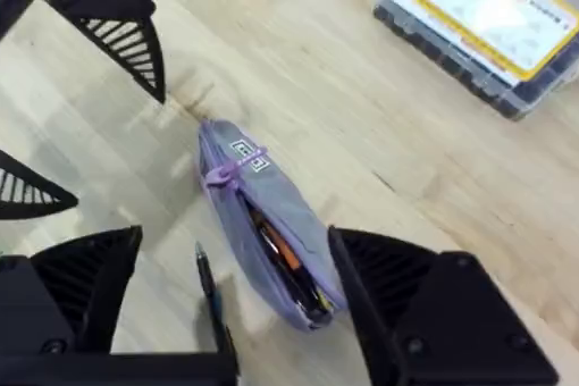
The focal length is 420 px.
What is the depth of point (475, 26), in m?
0.421
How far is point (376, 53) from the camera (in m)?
0.467
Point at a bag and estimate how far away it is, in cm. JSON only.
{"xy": [275, 231], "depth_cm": 34.8}
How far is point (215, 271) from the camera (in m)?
0.431
